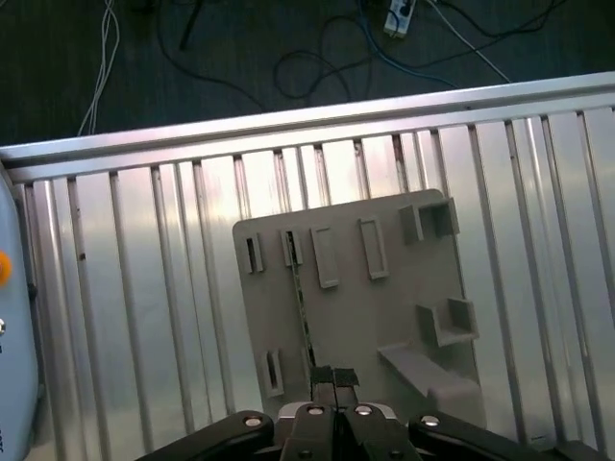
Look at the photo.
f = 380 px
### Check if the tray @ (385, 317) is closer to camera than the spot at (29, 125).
Yes

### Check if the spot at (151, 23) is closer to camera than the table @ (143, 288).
No

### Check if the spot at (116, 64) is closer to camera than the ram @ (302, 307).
No

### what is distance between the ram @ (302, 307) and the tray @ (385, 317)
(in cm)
Roughly 8.0 cm

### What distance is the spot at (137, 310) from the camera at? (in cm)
Roughly 35.9 cm

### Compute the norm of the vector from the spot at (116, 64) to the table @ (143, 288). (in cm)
Roughly 111.0 cm

